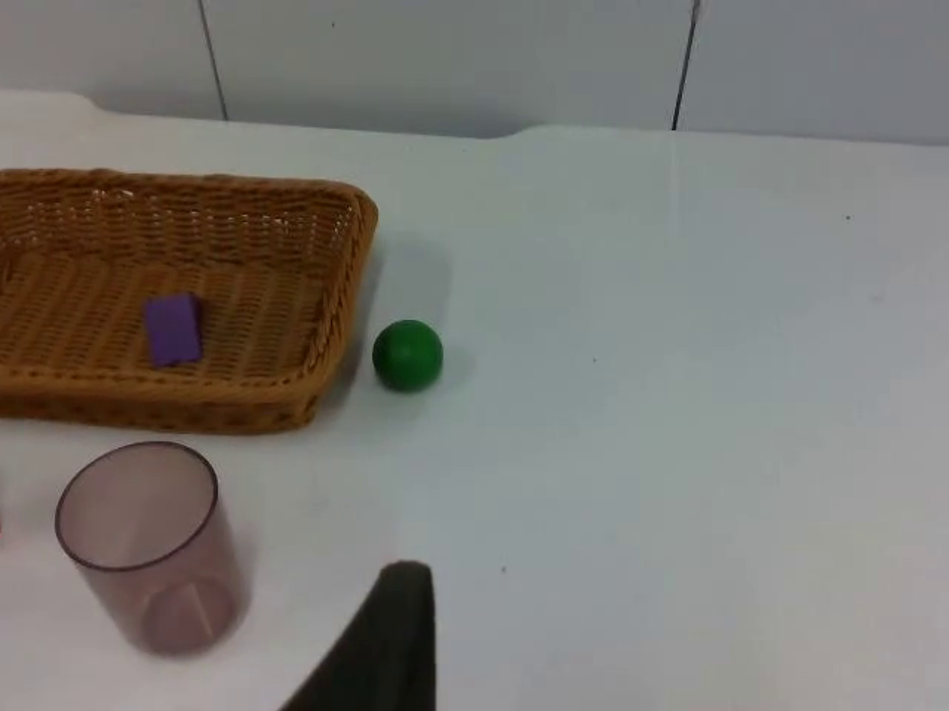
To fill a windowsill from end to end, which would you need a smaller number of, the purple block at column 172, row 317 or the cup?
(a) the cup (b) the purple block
(a) the cup
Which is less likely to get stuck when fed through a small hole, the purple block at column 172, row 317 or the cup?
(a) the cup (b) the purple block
(b) the purple block
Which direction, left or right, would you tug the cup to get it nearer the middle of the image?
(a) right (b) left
(a) right
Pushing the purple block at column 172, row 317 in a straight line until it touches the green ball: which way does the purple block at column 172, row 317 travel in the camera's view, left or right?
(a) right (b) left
(a) right
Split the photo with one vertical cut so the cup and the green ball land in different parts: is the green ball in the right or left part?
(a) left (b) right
(b) right
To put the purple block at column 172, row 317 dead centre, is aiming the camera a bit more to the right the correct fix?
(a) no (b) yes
(a) no
